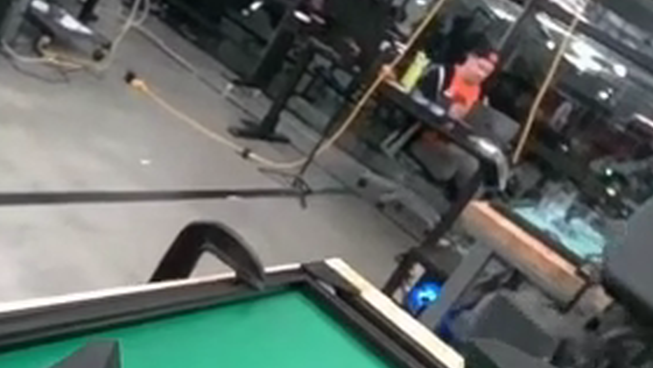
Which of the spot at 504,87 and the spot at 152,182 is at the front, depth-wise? the spot at 152,182
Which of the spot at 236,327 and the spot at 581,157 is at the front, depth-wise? the spot at 236,327
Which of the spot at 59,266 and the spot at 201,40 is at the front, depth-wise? the spot at 59,266
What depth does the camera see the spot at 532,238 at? 2.05m
